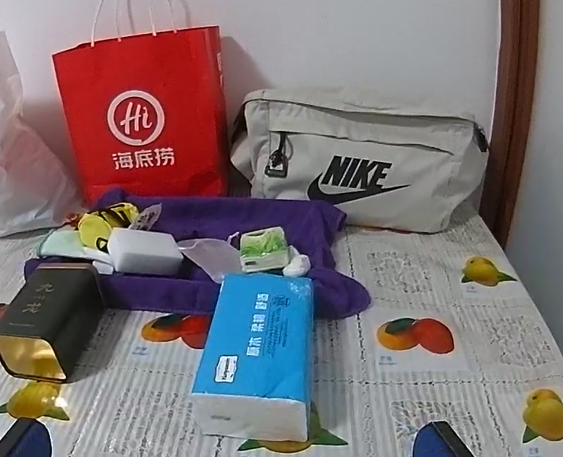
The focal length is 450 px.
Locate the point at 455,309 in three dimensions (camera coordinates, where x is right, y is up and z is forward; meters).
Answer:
(0.201, -0.087, 0.479)

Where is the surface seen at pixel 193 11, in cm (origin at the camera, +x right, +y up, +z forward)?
(-13.0, 35.5, 65.1)

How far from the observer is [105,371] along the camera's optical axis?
0.397 meters

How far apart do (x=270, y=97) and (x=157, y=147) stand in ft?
0.589

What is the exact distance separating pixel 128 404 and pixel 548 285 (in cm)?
66.0

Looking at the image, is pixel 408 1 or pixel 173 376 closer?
pixel 173 376

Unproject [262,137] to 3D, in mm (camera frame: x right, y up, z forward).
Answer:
(-26, 133, 638)

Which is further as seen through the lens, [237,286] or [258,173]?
[258,173]

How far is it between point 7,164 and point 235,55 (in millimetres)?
392

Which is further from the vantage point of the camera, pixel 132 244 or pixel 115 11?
pixel 115 11

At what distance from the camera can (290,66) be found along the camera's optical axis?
2.312 ft

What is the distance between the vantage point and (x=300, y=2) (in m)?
0.653

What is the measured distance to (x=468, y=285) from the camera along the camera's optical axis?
1.694ft

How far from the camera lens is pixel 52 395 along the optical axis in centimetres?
36.4

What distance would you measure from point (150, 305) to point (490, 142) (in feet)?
2.161

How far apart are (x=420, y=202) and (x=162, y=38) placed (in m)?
0.421

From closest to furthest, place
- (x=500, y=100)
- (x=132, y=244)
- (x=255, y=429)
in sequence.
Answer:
(x=255, y=429) → (x=132, y=244) → (x=500, y=100)

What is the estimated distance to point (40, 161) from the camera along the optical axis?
61.0cm

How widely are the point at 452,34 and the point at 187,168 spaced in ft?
1.651

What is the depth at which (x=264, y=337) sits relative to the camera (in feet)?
1.168

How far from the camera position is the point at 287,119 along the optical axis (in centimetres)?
61.3

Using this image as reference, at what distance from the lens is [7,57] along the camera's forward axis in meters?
0.529

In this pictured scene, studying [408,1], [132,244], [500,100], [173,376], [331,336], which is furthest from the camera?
[500,100]
